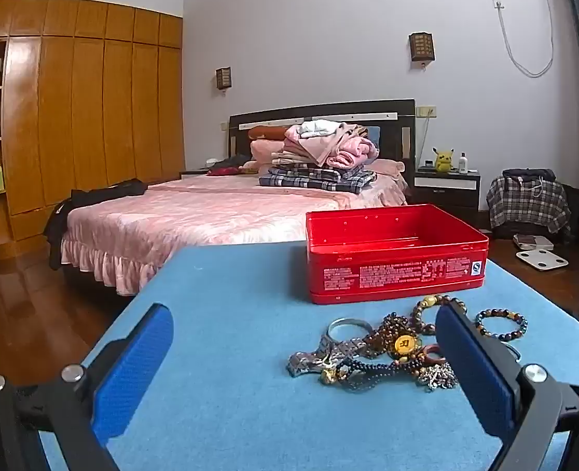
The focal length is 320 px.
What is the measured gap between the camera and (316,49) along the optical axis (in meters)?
2.623

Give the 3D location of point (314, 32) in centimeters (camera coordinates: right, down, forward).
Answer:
(21.8, -190.8, 258.1)

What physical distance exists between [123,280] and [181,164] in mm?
3022

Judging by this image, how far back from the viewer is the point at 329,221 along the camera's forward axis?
59.3 cm

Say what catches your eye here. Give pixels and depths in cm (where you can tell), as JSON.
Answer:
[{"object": "multicoloured bead bracelet", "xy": [501, 324]}, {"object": "gold pendant", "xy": [405, 345], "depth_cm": 28.6}, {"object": "pink bed", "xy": [210, 210]}, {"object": "blue-covered table", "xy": [252, 449], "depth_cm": 18.9}]

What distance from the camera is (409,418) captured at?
0.203 m

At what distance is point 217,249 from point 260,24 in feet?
10.329

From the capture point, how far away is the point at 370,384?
248 millimetres

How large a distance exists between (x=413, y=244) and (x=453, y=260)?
0.665ft

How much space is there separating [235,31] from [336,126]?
2.378 meters

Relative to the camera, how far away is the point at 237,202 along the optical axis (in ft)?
4.498

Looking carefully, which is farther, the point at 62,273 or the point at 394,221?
the point at 62,273

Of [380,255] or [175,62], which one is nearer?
[380,255]

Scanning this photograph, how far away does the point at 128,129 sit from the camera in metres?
3.125

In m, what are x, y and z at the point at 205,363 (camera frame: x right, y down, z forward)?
(-0.084, 0.126, 0.291)

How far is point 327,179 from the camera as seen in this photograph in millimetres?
1610

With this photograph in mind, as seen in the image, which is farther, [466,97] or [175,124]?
[175,124]

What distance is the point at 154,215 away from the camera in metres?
1.170
